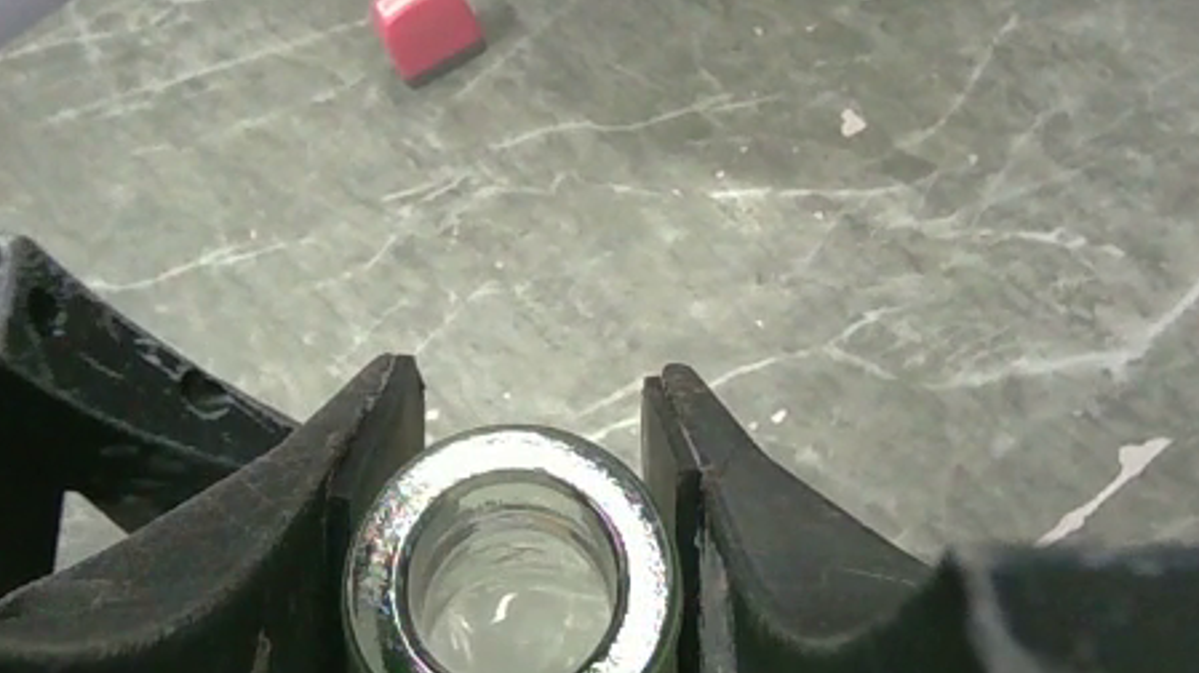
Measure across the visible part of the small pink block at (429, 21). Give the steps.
Actual span ≈ 4.1 cm
Opposite edges: (385, 47), (465, 2)
Span in pixels = √((465 - 385)² + (47 - 2)²) = 92 px
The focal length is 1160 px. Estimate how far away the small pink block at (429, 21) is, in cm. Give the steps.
Distance = focal length · actual span / span in pixels = 1160 · 4.1 / 92 = 51.7 cm
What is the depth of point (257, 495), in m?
0.10
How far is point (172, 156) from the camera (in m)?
0.56
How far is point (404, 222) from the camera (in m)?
0.53
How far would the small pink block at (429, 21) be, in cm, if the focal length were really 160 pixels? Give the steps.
Distance = focal length · actual span / span in pixels = 160 · 4.1 / 92 = 7.1 cm
